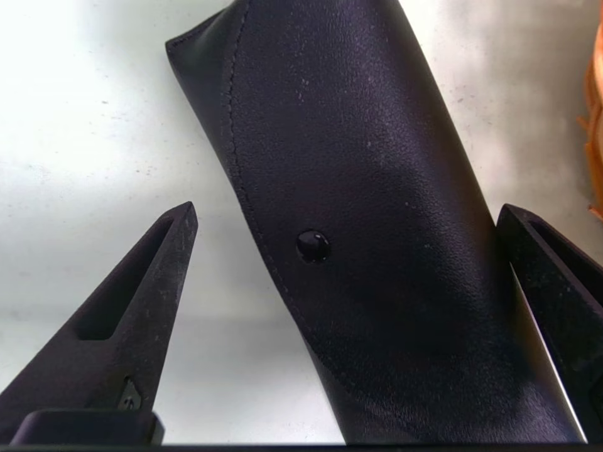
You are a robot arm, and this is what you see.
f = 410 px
the black case at (352, 220) distance from lens - 11.0 cm
estimated depth of point (342, 382) - 12.1 cm
distance the black case at (352, 220) to point (48, 52) - 13.0 cm
point (461, 17) to point (569, 270) straight line - 9.6 cm
distance from camera to point (423, 37) - 13.9 cm
larger camera distance point (569, 270) or point (249, 432) - point (249, 432)
